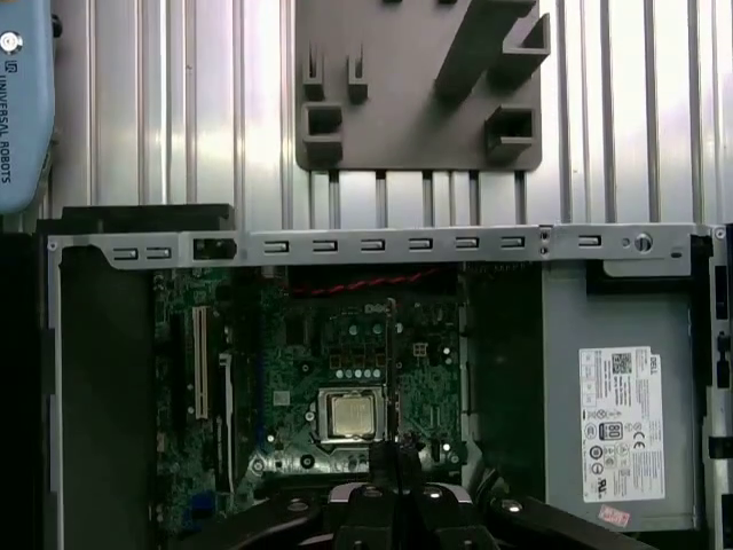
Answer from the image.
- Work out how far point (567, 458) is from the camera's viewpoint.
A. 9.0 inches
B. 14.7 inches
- A
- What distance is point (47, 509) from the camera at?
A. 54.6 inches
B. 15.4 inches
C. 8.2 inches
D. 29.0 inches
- C
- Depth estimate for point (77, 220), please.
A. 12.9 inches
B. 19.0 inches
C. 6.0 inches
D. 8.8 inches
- D
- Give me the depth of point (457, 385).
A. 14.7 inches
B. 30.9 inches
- A
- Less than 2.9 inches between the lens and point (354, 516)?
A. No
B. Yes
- A
